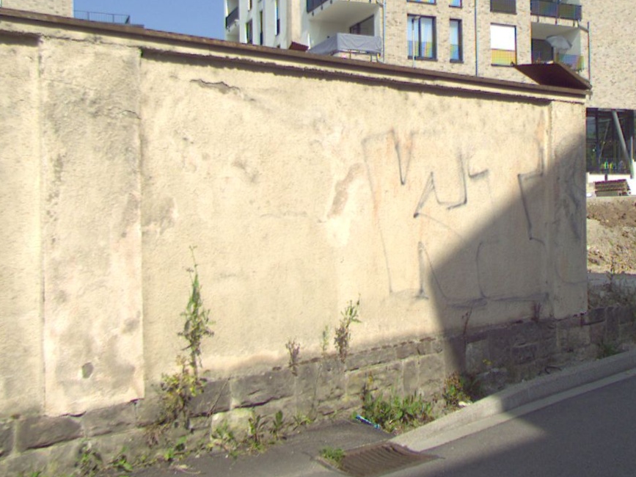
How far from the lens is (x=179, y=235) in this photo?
453cm

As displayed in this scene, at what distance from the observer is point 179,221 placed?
4.56 m

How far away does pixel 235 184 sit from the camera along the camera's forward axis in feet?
15.6

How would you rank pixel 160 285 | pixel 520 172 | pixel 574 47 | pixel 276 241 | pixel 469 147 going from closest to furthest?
pixel 160 285, pixel 276 241, pixel 469 147, pixel 520 172, pixel 574 47

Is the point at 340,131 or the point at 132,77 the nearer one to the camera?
the point at 132,77

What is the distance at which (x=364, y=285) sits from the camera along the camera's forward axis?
542cm

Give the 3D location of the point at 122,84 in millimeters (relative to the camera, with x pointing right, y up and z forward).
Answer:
(-1121, 862, 4227)

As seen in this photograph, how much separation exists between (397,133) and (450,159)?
630mm

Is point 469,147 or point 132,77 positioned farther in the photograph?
point 469,147

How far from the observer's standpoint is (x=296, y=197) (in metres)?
5.03

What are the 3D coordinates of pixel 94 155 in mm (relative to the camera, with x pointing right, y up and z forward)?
(-1252, 452, 4165)

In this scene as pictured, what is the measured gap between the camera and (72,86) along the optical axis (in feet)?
13.3

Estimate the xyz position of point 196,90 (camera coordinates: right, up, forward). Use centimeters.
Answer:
(-76, 89, 457)

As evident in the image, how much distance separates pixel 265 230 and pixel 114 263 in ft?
3.52

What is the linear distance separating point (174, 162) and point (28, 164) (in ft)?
2.78

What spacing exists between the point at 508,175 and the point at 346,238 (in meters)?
1.90

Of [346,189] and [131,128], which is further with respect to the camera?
[346,189]

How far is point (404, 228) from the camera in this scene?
5641 millimetres

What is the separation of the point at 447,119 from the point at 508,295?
5.34ft

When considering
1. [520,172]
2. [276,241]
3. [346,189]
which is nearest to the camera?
[276,241]

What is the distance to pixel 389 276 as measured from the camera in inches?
219

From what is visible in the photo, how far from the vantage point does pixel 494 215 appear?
6270 mm

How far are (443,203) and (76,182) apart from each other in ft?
9.71
